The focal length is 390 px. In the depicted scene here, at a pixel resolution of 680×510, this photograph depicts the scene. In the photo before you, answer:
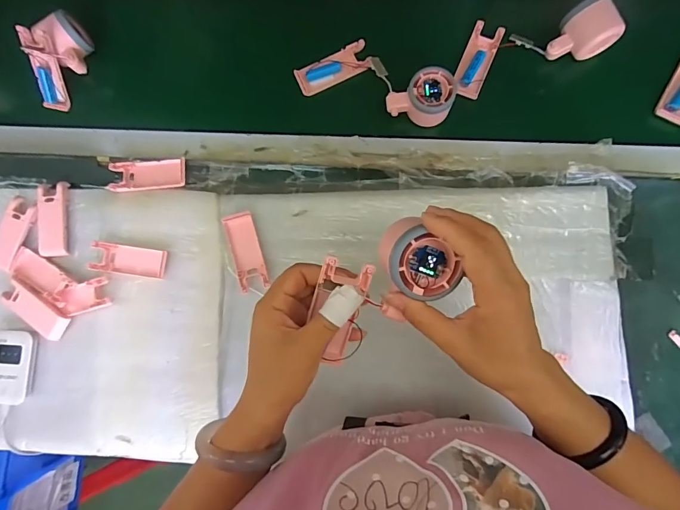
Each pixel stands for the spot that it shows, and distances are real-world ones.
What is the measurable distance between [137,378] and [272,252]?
244 mm

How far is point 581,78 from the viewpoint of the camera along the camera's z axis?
52.5cm

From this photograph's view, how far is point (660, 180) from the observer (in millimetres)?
501

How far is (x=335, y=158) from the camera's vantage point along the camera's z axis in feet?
1.733

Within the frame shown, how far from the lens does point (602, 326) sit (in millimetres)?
478

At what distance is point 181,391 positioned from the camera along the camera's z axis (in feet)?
1.691

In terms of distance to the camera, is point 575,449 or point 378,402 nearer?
point 575,449

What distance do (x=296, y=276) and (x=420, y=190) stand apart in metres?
0.269

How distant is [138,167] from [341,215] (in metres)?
0.292

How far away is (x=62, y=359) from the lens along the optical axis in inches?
21.05

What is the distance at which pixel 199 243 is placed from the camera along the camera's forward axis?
530 millimetres

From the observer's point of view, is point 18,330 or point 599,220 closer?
point 599,220

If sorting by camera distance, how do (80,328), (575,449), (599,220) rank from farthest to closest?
1. (80,328)
2. (599,220)
3. (575,449)

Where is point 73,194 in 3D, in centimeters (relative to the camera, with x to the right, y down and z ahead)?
(-37.4, -8.5, 55.4)

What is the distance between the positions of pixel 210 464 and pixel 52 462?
0.625 meters

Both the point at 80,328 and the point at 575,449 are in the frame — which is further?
the point at 80,328

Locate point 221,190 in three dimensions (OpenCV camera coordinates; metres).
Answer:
(-0.163, -0.088, 0.540)

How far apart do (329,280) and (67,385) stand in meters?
0.455

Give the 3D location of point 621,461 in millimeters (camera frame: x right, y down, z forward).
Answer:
(203, 149, 285)

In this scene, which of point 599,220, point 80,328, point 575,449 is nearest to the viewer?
point 575,449

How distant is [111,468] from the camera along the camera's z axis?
1.022m

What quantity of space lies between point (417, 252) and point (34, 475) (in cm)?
78.8

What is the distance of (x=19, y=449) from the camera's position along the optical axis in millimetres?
534
